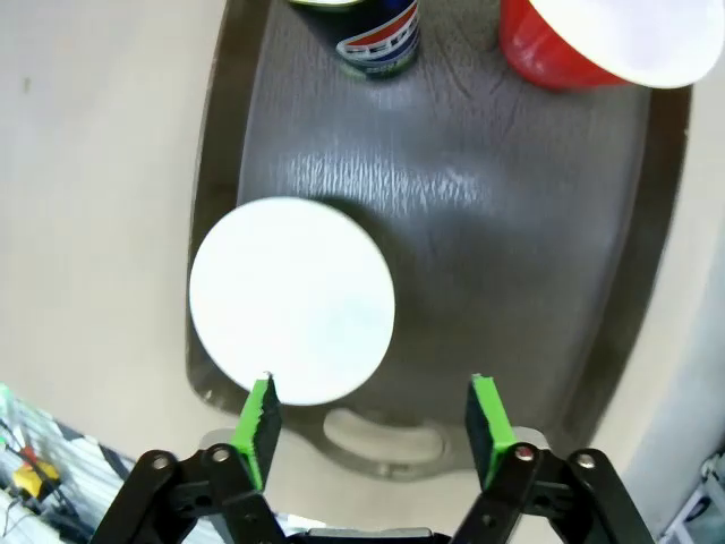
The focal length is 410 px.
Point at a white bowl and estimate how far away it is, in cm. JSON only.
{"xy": [292, 299], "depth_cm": 21.0}
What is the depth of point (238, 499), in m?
0.08
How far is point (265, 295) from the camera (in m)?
0.21
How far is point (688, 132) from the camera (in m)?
0.18
